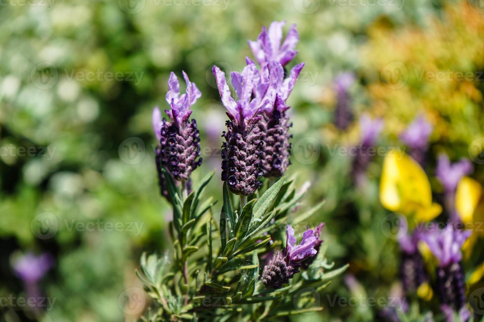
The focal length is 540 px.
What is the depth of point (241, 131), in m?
0.175
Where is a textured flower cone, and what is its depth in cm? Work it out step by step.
Location: (242, 157)
Edges: (234, 118), (242, 195)
Apparent span = sqrt((242 - 234)^2 + (195 - 118)^2) = 77 px
True span ≈ 2.5 cm
Distance from the camera = focal length * true span / apparent span = 540 * 2.5 / 77 = 17.5 cm
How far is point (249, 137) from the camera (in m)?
0.175
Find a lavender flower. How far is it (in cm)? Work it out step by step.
Location: (241, 130)
Edges: (244, 68), (244, 195)
Apparent span = 195 - 68 = 127 px
True span ≈ 4.1 cm
Distance from the camera = focal length * true span / apparent span = 540 * 4.1 / 127 = 17.4 cm
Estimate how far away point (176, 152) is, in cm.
18.5
